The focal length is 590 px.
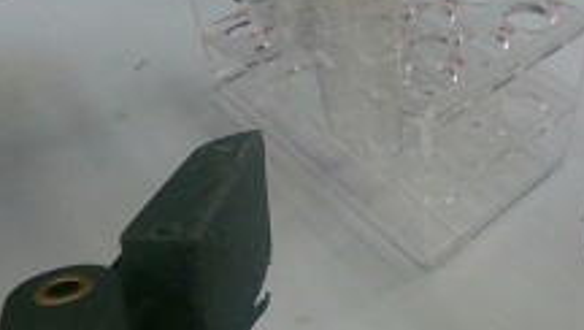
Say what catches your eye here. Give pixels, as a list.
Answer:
- clear acrylic tube rack (415, 109)

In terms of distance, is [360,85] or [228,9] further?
[228,9]

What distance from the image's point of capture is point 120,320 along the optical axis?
67 mm

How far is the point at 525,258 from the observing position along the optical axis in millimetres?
205

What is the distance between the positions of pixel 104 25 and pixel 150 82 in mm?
70

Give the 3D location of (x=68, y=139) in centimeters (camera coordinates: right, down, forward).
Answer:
(-10.1, -1.2, 29.4)

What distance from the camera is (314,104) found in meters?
0.244

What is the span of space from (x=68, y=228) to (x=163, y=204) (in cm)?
18.7

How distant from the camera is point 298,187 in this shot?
24.8cm

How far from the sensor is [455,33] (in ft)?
0.630

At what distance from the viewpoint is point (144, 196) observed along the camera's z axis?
0.854 ft

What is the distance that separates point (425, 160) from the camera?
6.71 inches

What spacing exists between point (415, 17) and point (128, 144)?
0.486 feet

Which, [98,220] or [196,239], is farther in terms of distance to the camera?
[98,220]

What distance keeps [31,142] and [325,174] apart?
0.142 m

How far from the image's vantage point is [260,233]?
0.320 ft

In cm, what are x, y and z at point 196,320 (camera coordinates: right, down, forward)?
(-1.2, 1.9, 7.5)

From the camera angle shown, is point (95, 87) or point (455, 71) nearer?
point (455, 71)
